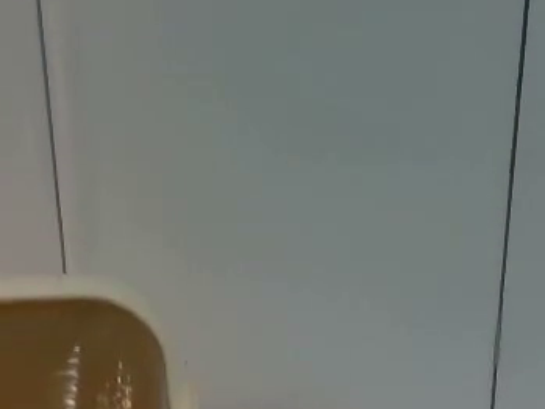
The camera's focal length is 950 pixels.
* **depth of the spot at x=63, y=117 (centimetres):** 83.4
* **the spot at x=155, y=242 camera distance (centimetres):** 86.7
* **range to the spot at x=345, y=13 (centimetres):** 76.6
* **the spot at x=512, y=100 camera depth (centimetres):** 77.6
